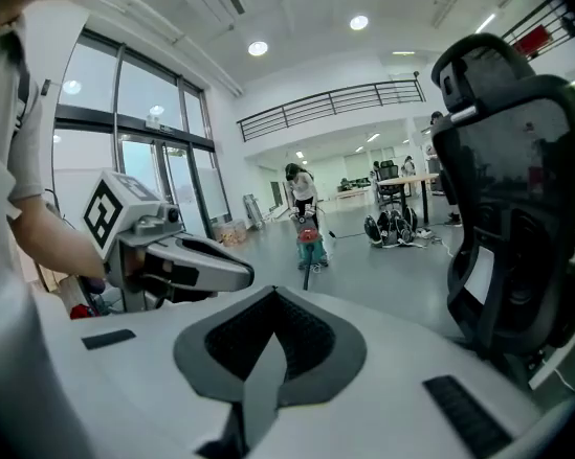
depth from camera for the vacuum cleaner at (x=309, y=247)
Measure in m. Just the number.
1.81

Depth-wise, how much farther is point (x=351, y=209) than point (x=198, y=153) in m? Just the number.
1.39

Give me the range from the camera to point (x=349, y=239). Measure in m. Just the number.
2.46

Is point (x=197, y=171) nearer the camera than point (x=370, y=134), or is it the reverse?
point (x=197, y=171)

depth of point (x=224, y=236)
Measure in m. Just the number.
3.58

What's the depth of point (x=221, y=125) in this frame in m? Just the number.
3.66

Estimate the distance that separates point (x=221, y=125) and the vacuum cleaner at (x=309, y=247). Measure in m. Just the number.
4.17

